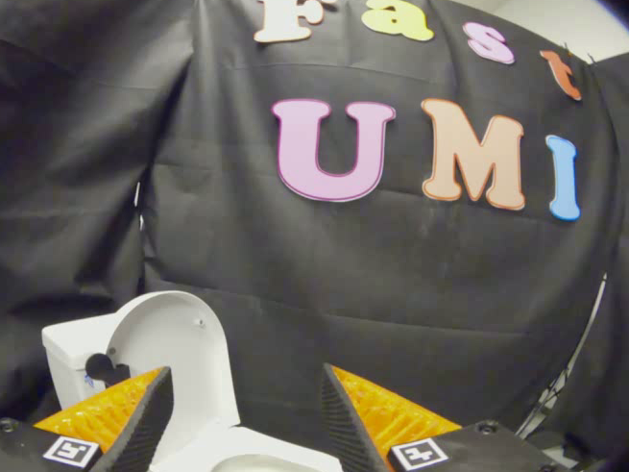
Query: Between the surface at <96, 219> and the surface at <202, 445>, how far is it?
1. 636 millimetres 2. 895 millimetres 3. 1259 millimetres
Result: 1. 636 millimetres
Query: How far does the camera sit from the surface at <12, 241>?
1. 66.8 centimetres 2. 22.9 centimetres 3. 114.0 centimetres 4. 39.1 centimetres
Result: 4. 39.1 centimetres
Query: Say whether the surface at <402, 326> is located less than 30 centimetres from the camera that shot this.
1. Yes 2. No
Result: 2. No
